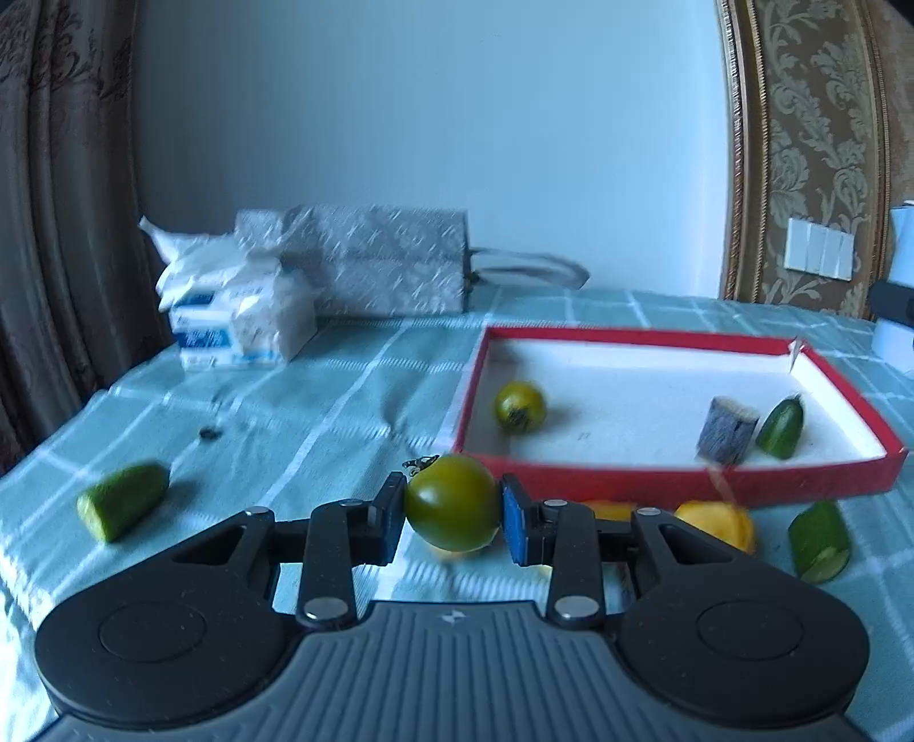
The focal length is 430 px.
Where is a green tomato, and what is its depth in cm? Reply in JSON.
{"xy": [452, 503], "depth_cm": 12.8}
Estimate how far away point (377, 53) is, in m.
0.600
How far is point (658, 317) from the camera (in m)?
0.467
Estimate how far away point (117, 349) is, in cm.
70.8
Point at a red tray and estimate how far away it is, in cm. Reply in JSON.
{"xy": [626, 395], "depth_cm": 30.9}
